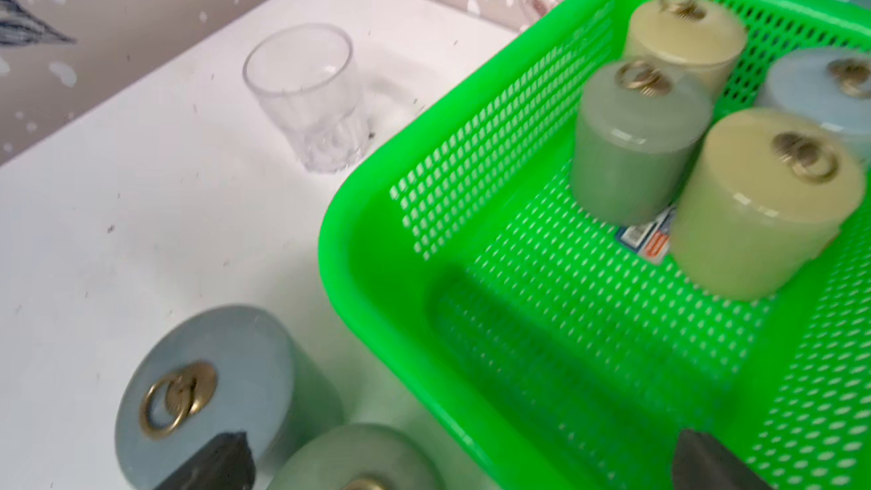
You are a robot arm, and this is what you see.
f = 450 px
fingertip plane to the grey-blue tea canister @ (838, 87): 21 cm.
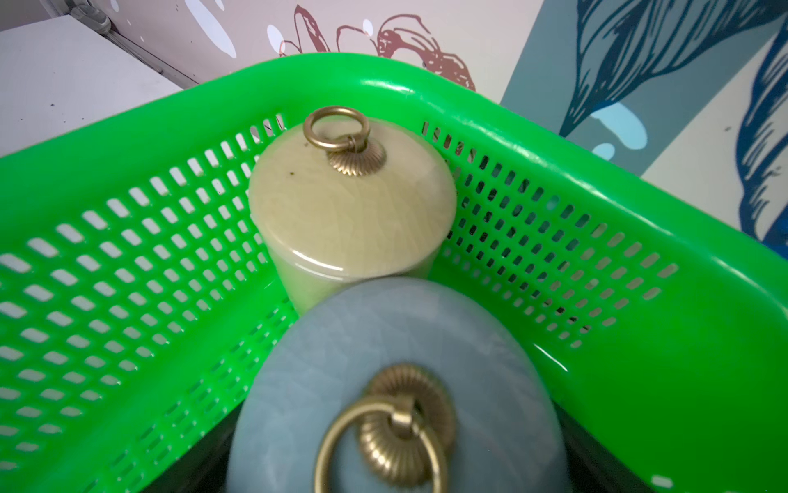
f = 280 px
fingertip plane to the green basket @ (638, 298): 4 cm.
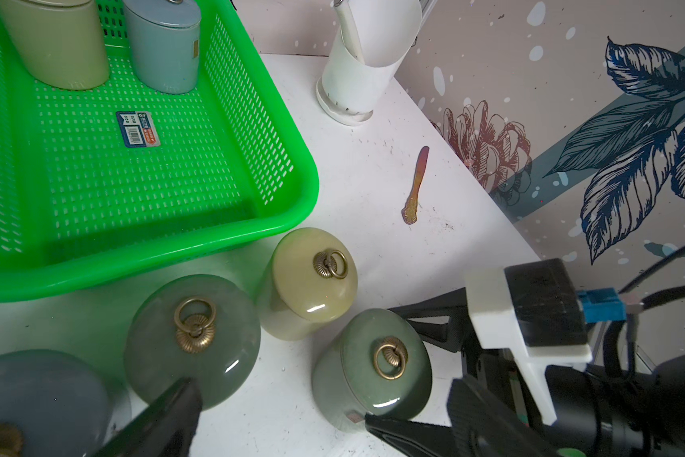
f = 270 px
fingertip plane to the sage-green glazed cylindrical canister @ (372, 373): 7 cm.
